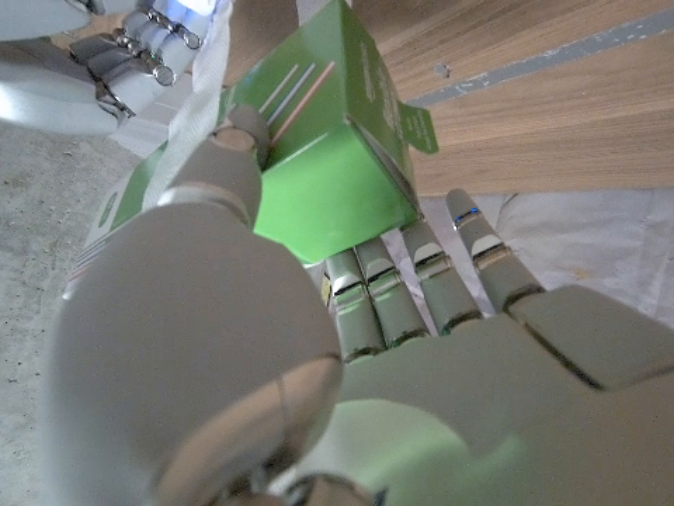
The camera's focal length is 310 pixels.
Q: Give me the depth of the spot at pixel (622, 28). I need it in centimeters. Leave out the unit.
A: 20.4
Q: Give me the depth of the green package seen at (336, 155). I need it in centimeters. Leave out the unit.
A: 10.3
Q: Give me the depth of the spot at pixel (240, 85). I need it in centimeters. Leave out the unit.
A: 15.6
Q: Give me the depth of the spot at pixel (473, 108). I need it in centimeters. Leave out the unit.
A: 33.4
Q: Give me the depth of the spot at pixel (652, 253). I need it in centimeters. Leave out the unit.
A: 34.3
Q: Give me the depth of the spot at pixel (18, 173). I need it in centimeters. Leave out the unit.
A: 60.9
